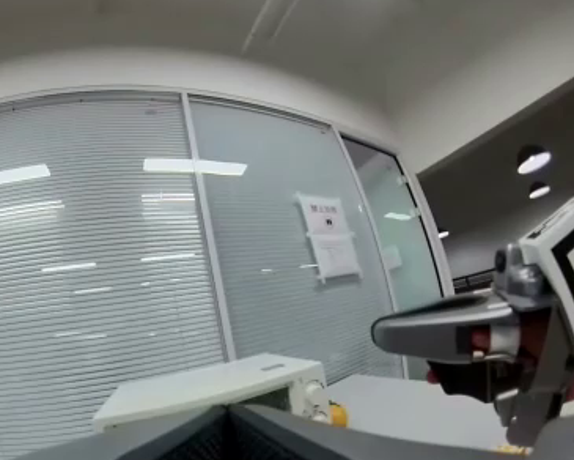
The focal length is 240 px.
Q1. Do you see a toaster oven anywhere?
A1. Yes

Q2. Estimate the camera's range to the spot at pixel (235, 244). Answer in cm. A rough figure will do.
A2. 98 centimetres

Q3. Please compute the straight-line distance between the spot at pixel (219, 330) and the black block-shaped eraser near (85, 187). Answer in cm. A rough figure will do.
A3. There isn't a black block-shaped eraser in this view.

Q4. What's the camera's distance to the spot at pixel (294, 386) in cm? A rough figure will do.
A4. 37 centimetres

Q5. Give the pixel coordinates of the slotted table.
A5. This photo doesn't show any slotted table.

